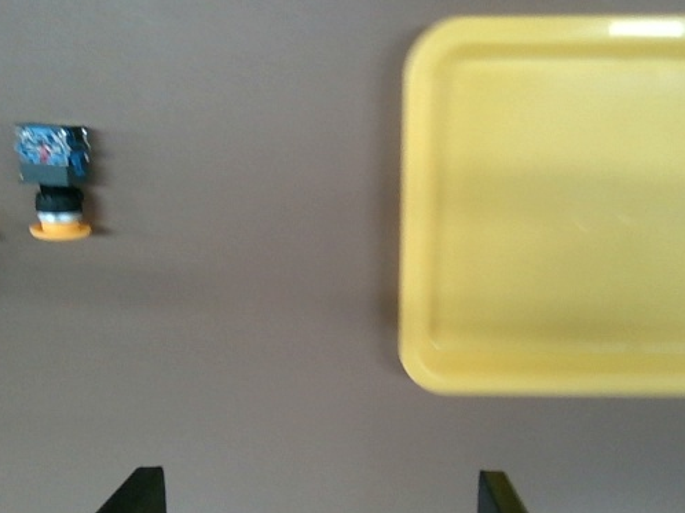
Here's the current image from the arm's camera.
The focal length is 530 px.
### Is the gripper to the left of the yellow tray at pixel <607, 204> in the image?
Yes

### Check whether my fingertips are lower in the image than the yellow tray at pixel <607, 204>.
Yes

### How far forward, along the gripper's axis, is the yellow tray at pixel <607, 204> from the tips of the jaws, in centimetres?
23.3 centimetres

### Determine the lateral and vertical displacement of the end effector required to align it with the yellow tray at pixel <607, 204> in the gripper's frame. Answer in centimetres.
19.1 centimetres to the right, 9.4 centimetres up

